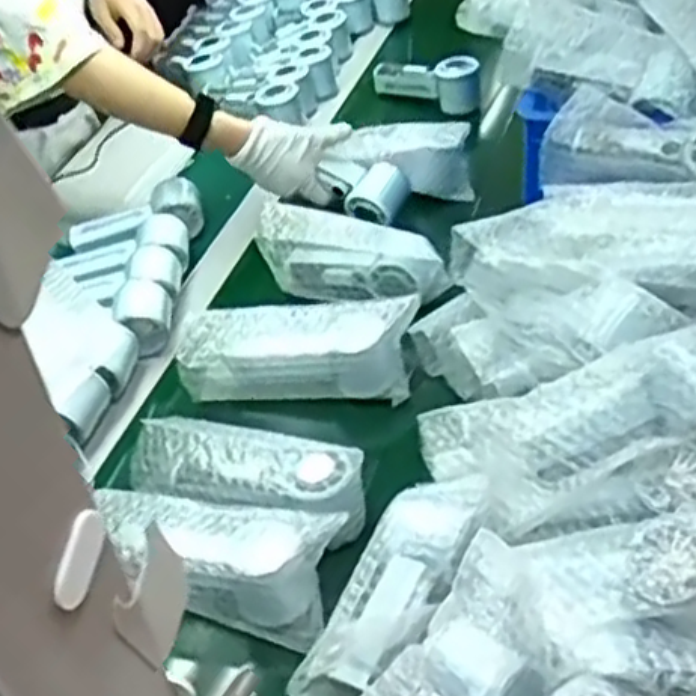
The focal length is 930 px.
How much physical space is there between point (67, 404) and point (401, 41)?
92.3 centimetres

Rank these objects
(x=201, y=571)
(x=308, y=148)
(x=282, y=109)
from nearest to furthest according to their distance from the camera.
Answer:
(x=201, y=571) → (x=308, y=148) → (x=282, y=109)

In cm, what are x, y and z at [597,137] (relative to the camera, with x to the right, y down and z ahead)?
(22.3, -18.8, 84.4)

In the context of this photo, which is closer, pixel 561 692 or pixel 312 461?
pixel 561 692

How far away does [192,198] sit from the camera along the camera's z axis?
1.049m

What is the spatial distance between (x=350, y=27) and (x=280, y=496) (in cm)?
91.6

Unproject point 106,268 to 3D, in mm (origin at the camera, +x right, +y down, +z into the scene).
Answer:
(-255, -83, 976)

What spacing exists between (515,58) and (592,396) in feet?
1.326

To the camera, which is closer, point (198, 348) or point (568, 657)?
point (568, 657)

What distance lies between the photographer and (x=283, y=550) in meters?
0.660

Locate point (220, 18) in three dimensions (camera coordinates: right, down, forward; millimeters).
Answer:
(-198, -511, 1452)

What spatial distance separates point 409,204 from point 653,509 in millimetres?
545

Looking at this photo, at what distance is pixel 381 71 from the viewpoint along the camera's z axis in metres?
1.278

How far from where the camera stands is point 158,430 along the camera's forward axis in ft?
2.550

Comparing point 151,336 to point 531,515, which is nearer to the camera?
point 531,515

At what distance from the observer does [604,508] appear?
64.8cm

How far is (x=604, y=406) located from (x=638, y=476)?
0.052 m

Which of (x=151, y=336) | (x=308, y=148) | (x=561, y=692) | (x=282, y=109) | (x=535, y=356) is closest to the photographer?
(x=561, y=692)

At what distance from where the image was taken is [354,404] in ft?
2.861

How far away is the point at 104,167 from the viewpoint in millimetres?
1106

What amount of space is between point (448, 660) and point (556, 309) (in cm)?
30.6

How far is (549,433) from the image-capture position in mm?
659

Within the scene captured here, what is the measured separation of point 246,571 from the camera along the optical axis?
653 mm
